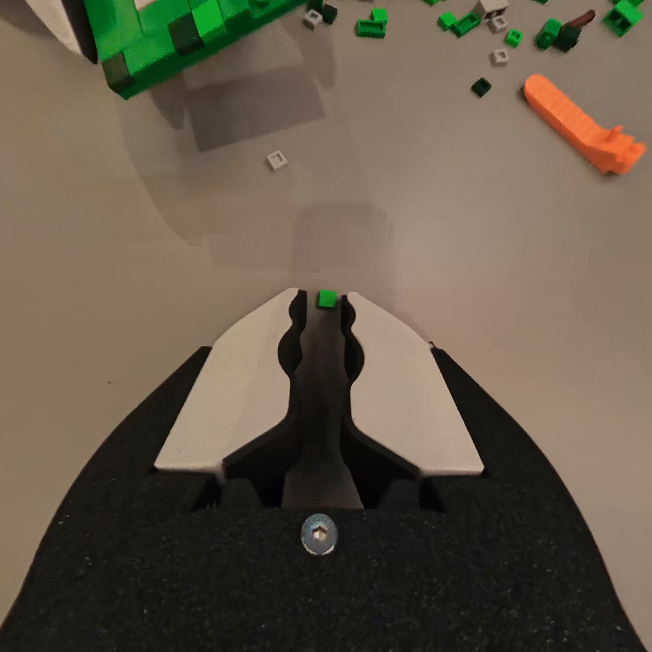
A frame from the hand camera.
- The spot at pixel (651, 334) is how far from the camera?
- about 6.3 inches
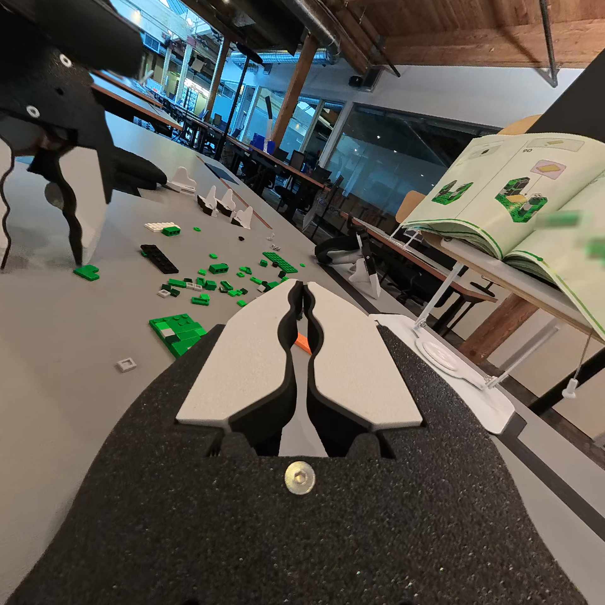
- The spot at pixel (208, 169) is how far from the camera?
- about 43.6 inches
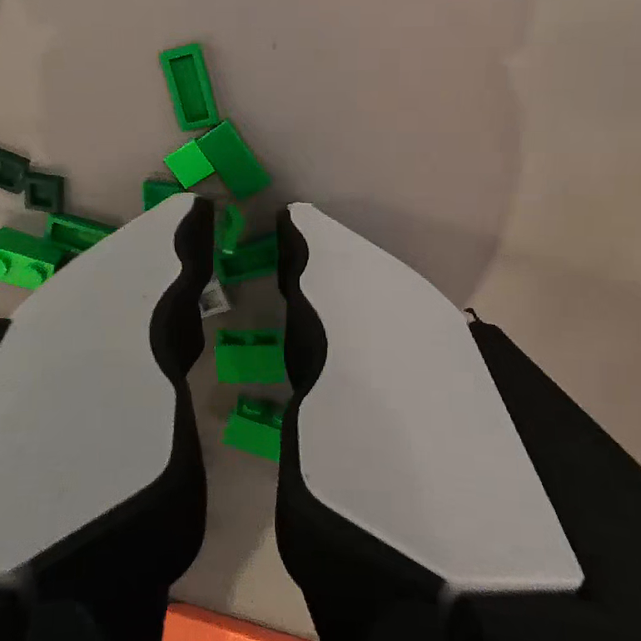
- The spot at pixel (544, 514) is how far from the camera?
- about 2.9 inches
